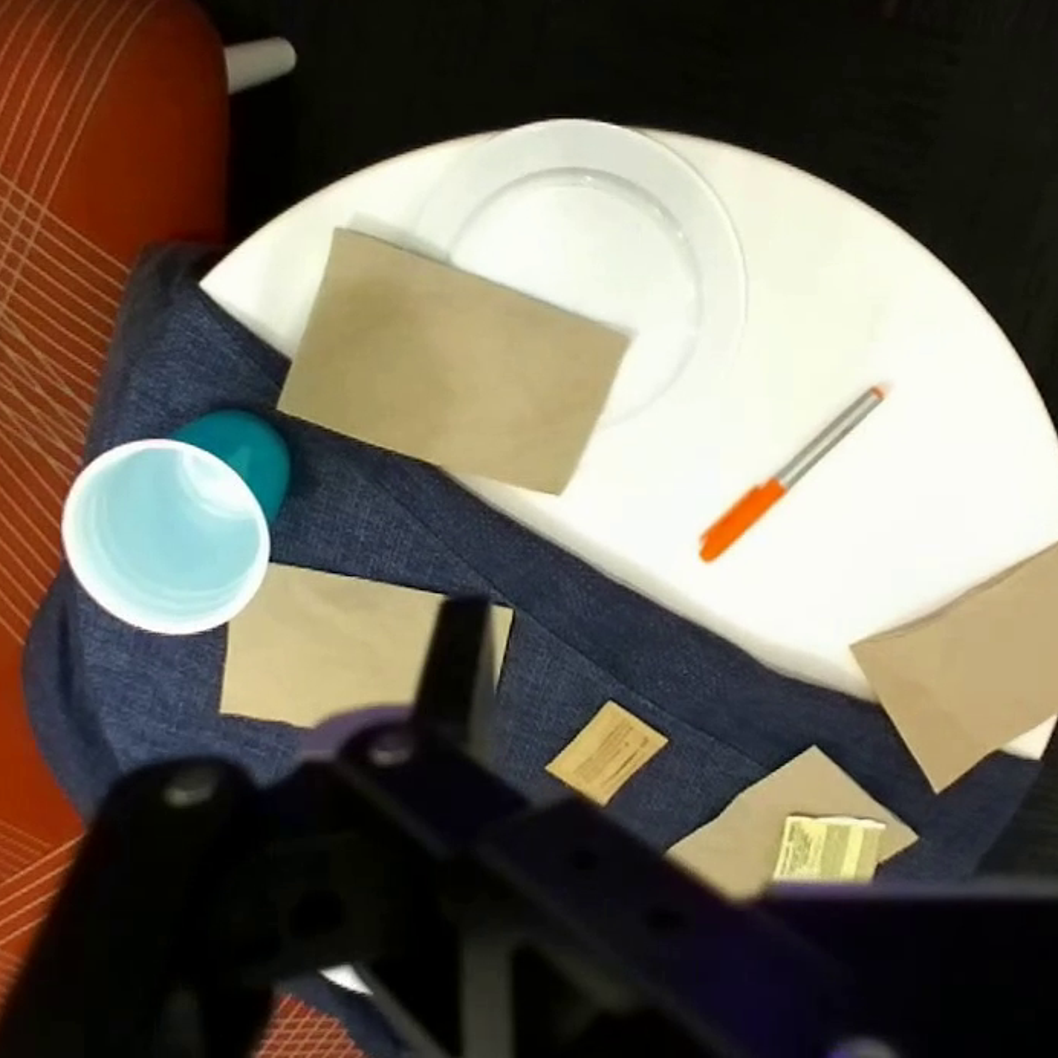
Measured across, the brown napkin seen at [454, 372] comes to 104 mm.
